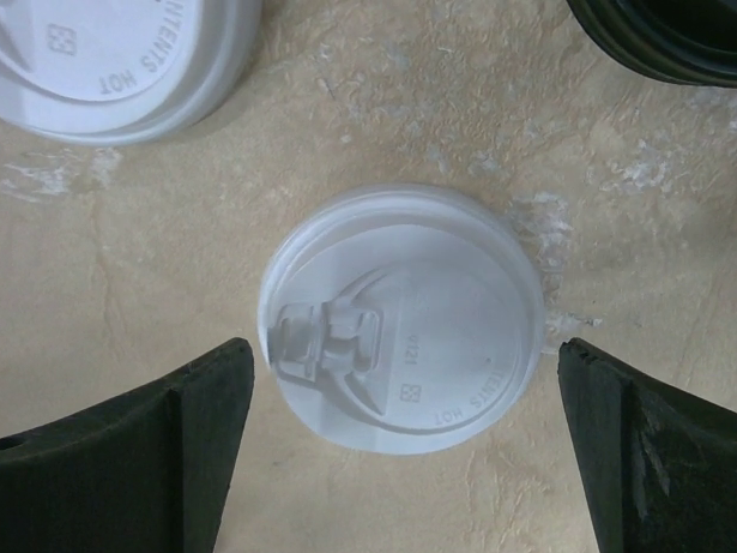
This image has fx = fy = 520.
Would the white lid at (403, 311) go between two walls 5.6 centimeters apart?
No
